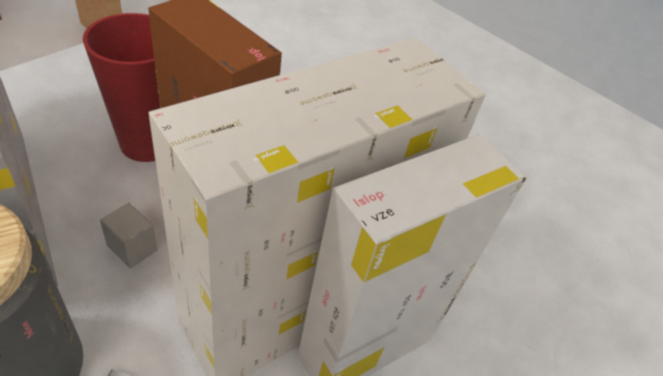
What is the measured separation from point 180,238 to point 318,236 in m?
0.072

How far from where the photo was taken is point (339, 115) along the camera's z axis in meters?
0.257

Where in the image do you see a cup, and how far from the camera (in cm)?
(126, 79), 40.5 cm

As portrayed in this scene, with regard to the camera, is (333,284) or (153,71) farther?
(153,71)

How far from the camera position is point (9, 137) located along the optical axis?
36.4 centimetres

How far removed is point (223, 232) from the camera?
234 millimetres

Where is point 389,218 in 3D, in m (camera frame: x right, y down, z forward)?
(0.026, 0.014, 0.240)

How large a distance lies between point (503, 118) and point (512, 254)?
0.192 meters

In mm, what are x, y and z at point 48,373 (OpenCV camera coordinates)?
(-161, 105, 305)

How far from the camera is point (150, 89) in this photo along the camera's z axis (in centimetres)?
42.0

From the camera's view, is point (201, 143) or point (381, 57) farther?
point (381, 57)

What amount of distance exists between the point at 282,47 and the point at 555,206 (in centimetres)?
35.0

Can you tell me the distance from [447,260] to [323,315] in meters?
0.078

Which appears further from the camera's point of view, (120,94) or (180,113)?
(120,94)

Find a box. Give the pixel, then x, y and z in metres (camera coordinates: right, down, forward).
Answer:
[401, 254], at (0.033, 0.032, 0.254)

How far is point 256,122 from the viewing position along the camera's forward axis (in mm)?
245

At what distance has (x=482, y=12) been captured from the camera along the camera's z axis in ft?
7.204

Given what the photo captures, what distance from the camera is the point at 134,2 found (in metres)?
1.888

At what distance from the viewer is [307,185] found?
0.810 ft
